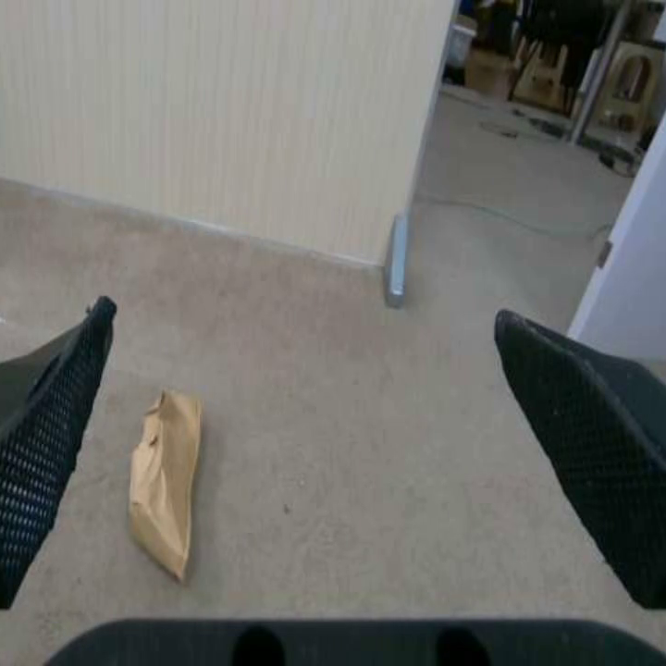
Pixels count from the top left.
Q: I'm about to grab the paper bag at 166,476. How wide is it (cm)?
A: 7.6
